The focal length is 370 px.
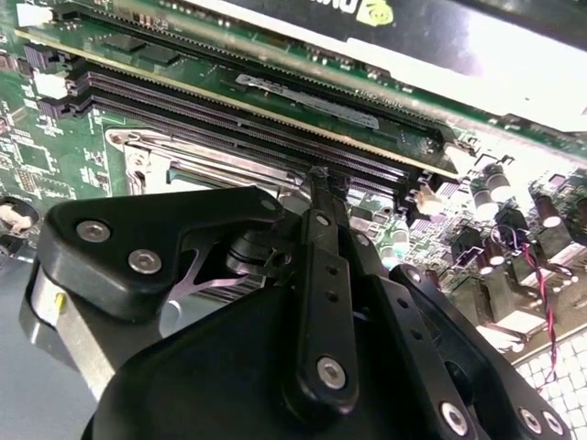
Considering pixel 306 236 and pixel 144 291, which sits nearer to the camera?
pixel 144 291

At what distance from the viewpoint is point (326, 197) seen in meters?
0.139

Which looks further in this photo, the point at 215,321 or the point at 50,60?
the point at 50,60

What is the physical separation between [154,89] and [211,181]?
0.046 m

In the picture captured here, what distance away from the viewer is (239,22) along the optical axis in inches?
2.13

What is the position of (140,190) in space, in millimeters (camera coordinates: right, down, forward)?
(-73, -13, 175)

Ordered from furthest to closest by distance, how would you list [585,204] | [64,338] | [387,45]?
[585,204] → [64,338] → [387,45]

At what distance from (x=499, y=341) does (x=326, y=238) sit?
0.398ft

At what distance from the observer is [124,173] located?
0.177m

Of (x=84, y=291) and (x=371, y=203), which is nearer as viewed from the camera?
(x=84, y=291)

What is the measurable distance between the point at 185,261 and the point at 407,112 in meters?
0.093

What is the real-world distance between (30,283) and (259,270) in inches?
2.22

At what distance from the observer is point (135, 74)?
140mm

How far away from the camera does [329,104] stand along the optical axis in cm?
12.2

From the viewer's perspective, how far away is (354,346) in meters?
0.070

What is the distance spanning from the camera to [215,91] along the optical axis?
104 millimetres

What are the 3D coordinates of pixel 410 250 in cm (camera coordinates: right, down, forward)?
(5.9, 1.6, 18.2)

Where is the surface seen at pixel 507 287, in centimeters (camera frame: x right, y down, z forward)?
(10.0, 3.2, 16.8)

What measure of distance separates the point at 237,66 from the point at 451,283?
15.4cm

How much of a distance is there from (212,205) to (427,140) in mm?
75

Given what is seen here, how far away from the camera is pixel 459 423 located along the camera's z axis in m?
0.063

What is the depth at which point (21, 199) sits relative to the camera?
0.673ft

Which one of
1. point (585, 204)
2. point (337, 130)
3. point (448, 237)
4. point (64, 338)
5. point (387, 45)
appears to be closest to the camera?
point (387, 45)
